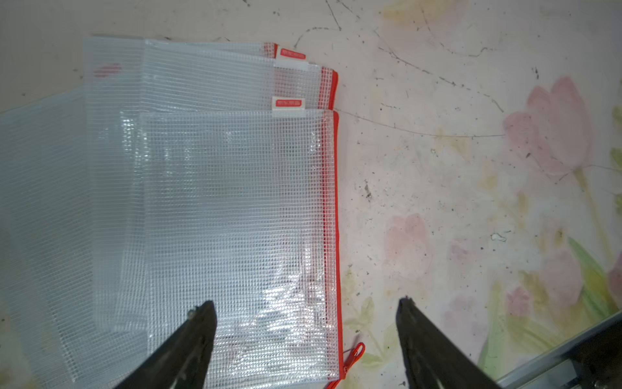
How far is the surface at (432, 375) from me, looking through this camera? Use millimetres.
75

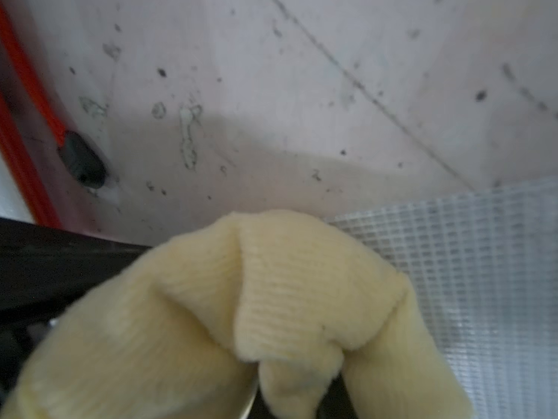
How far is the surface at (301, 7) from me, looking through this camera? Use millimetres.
55

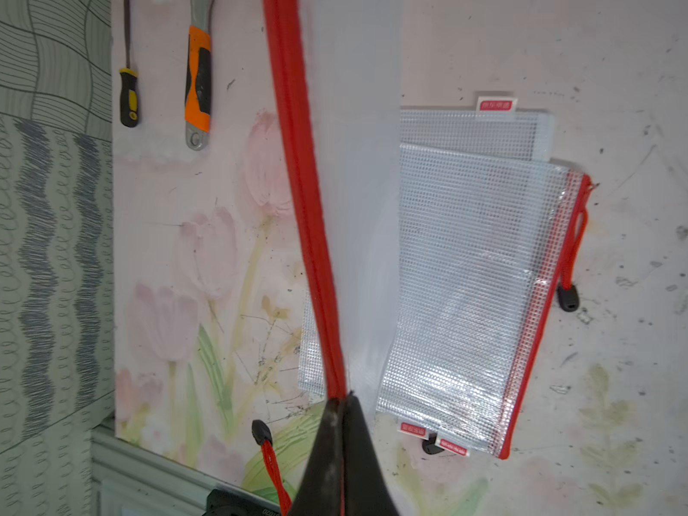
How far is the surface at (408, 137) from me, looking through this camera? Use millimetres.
259

